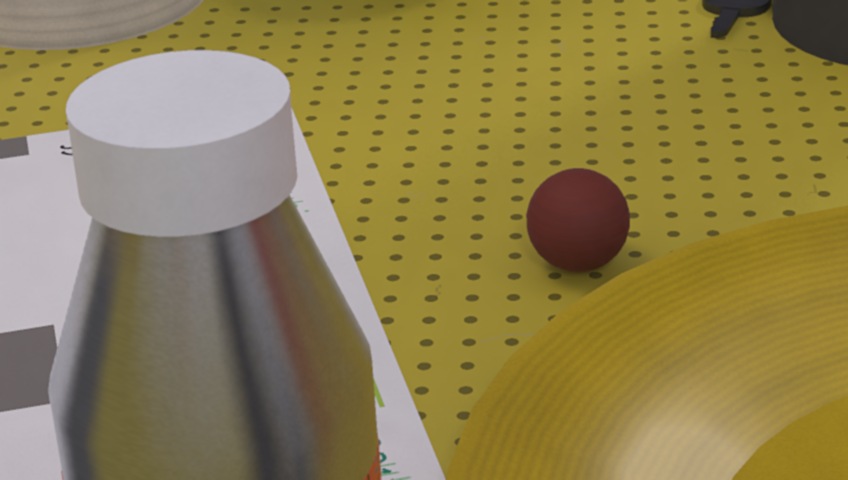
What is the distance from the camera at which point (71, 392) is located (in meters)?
0.28

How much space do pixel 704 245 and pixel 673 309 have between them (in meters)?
0.02

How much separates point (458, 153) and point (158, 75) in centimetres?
29.0

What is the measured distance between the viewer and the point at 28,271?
521 millimetres

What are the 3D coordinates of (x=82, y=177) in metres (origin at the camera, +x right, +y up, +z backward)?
(-0.045, 0.008, -0.271)

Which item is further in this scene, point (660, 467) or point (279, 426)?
point (660, 467)

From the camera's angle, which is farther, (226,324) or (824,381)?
(824,381)

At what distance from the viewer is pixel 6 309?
50.5 centimetres

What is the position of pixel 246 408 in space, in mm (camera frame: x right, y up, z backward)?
(-24, -23, -275)

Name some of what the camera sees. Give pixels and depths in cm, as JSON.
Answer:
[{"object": "bottle", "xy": [203, 289], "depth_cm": 27.1}]

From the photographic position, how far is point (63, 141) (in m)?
0.58

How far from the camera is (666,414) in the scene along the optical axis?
17.11 inches

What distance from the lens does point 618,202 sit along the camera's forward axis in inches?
19.53

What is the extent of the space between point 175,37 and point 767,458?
285 millimetres

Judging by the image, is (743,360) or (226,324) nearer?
(226,324)

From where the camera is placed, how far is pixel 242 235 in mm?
272

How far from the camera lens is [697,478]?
42.1 cm
